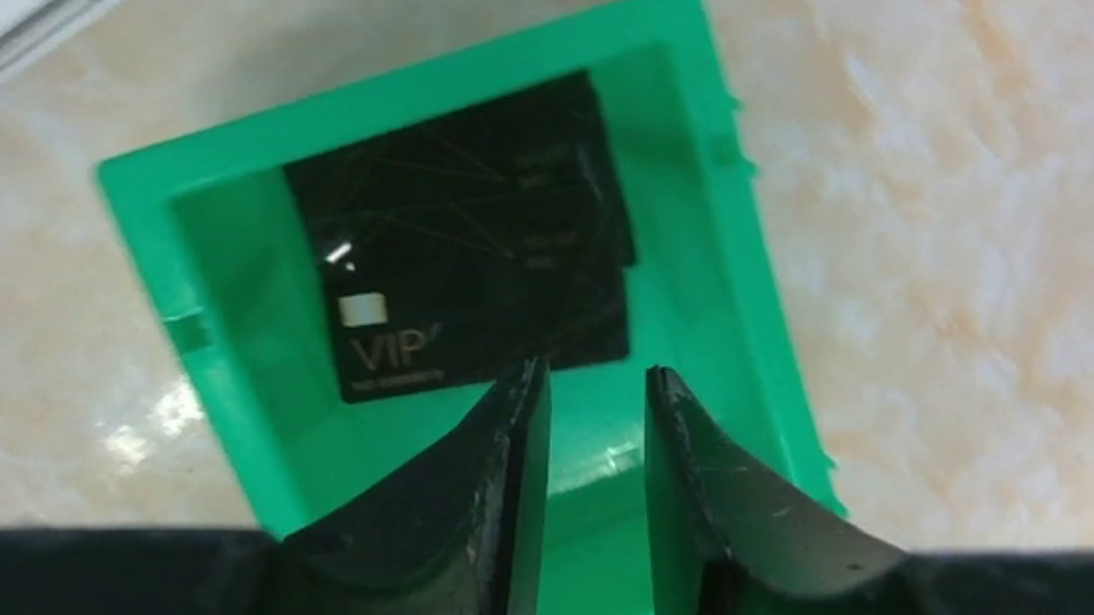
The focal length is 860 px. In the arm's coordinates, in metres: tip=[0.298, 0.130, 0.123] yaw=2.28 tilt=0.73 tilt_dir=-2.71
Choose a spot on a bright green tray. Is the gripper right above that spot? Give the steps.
Bright green tray: at (196, 190)
Where the gripper would land: (508, 288)
Gap right in the image ≈ -0.068 m
Gap up in the image ≈ 0.033 m
Image right, in the arm's axes = (cos(yaw), sin(yaw)) = (cos(2.28), sin(2.28)) = (-0.651, 0.759)
Image up, in the arm's axes = (-sin(yaw), cos(yaw)) = (-0.759, -0.651)
Move = gap right * image right + gap up * image up = -0.068 * (-0.651, 0.759) + 0.033 * (-0.759, -0.651) = (0.019, -0.073) m
Target = tip + move = (0.298, 0.130) + (0.019, -0.073) = (0.317, 0.057) m
Distance to move = sqrt(0.019^2 + (-0.073)^2) = 0.075 m
Lined up (within 0.02 m)? 0.075 >= 0.02, so no
